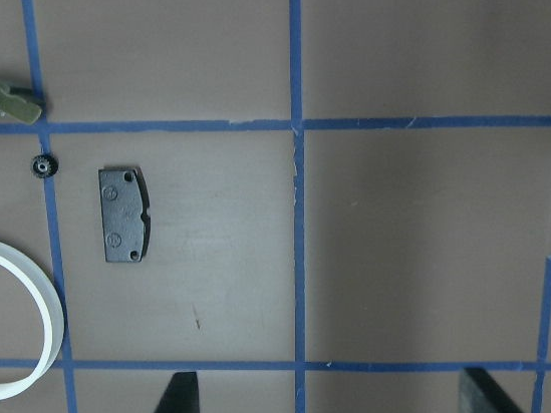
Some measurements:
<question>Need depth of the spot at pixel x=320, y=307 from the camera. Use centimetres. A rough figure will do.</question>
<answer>Roughly 46 cm from the viewpoint.</answer>
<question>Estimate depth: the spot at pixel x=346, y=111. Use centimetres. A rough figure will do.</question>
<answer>42 cm, roughly.</answer>
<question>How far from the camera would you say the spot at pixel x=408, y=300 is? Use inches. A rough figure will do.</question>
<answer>That's 18 in.</answer>
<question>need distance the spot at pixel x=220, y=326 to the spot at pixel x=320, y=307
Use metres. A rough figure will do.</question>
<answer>Around 0.10 m.</answer>
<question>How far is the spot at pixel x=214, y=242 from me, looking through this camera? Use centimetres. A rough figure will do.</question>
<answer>About 45 cm from the camera.</answer>
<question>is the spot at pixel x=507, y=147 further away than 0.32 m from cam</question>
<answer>yep</answer>
